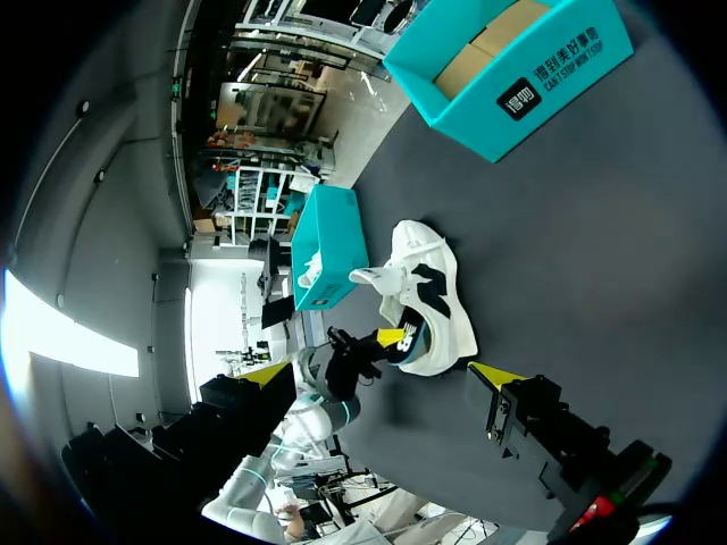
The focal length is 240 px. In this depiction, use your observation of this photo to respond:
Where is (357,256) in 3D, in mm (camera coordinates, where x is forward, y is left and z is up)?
(652, 67, 65)

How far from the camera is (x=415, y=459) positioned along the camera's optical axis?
0.47m

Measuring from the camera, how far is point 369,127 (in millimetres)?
2321

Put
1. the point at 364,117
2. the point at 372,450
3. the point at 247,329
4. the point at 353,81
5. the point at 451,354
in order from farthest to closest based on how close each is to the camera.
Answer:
the point at 247,329, the point at 353,81, the point at 364,117, the point at 372,450, the point at 451,354

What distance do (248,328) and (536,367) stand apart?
4.47 m

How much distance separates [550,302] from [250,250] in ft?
16.20

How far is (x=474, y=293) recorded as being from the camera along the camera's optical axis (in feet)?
1.20

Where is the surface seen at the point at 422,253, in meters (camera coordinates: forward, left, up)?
(0.395, -0.068, 0.043)

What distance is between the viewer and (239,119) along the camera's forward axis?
3.75 meters

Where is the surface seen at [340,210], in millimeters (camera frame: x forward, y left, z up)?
(682, 123, 205)

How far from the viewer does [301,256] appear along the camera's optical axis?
95.7 centimetres

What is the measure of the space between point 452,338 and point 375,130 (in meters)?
2.52

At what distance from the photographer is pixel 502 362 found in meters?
0.31

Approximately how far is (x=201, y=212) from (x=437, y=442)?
5.18 metres

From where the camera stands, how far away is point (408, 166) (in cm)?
51.1

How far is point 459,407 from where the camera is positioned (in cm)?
37.7

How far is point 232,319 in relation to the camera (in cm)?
405.5

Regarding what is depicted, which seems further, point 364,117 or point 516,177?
point 364,117

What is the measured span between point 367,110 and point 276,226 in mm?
3085

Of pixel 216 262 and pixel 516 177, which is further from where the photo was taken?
pixel 216 262

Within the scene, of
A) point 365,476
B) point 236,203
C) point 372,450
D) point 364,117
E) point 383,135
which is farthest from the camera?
point 236,203

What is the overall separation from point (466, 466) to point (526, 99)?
0.61m

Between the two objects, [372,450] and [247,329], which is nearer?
[372,450]
